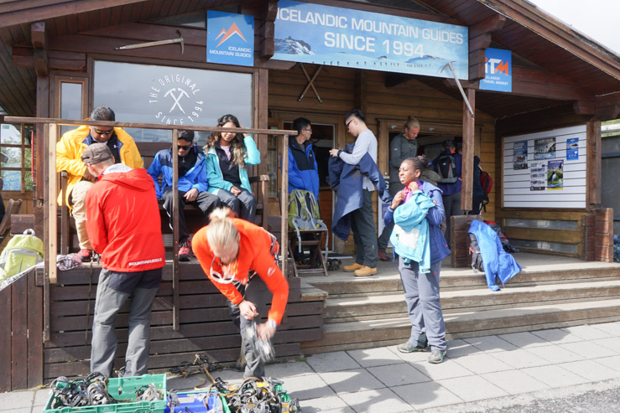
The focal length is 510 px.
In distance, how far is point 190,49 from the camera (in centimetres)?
577

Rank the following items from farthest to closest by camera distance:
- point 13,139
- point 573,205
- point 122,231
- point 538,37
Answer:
point 13,139, point 573,205, point 538,37, point 122,231

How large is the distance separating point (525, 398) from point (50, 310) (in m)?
3.93

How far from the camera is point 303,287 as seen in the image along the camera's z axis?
5.28 meters

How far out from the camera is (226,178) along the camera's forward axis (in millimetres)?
5224

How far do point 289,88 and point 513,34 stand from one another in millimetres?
3421

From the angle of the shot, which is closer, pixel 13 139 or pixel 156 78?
pixel 156 78

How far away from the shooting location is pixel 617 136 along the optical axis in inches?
368

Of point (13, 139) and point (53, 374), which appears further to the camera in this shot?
point (13, 139)

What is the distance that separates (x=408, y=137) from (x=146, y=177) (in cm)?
440

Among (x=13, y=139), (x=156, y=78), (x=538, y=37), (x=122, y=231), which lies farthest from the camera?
(x=13, y=139)

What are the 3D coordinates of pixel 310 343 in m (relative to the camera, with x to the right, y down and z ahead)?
(0.01, 1.35, 4.95)

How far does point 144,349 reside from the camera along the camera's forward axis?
377cm

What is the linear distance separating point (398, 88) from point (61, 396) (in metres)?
7.39

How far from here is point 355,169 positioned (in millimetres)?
6429

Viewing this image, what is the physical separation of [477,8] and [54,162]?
5.61 m

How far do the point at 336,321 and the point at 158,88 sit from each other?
3.22 m

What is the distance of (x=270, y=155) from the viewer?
26.3 feet

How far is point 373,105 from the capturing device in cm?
869

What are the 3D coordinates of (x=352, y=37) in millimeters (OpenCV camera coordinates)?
(546, -2154, 6454)

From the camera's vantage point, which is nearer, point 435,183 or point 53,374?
point 53,374

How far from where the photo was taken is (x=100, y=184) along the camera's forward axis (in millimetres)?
3596

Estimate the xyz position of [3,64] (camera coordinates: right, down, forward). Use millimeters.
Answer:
(-3516, -1627, 5878)
